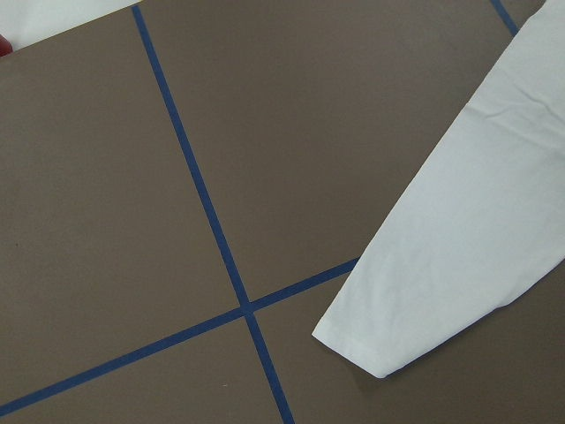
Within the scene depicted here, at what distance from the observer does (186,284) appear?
0.429 meters

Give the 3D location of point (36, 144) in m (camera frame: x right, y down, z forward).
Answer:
(-0.287, -0.082, 0.477)

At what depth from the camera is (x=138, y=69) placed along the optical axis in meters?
0.493

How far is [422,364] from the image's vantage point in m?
0.399

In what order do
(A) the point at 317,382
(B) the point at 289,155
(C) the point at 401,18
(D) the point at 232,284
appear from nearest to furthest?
(A) the point at 317,382 → (D) the point at 232,284 → (B) the point at 289,155 → (C) the point at 401,18

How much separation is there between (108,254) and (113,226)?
0.031 m

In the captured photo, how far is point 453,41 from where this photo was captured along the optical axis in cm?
47.8

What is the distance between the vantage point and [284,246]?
433mm

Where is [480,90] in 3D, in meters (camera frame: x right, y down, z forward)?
(0.222, -0.139, 0.460)

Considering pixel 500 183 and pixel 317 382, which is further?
pixel 500 183

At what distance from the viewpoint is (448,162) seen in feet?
1.454

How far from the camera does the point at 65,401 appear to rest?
0.408 m

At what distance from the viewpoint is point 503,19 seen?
1.577ft

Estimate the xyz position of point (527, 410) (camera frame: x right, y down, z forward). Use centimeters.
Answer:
(23.0, 18.4, 38.4)

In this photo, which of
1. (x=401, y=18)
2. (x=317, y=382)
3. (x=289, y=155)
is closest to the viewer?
(x=317, y=382)

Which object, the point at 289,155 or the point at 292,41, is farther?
the point at 292,41

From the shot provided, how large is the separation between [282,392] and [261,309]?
8.2cm

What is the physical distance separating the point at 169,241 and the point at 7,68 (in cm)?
30.9

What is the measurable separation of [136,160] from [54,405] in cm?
26.6

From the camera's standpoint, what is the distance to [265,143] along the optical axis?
1.514 feet

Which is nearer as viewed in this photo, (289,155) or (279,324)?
(279,324)

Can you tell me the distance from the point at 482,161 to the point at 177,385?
15.44 inches

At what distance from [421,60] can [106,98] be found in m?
0.372
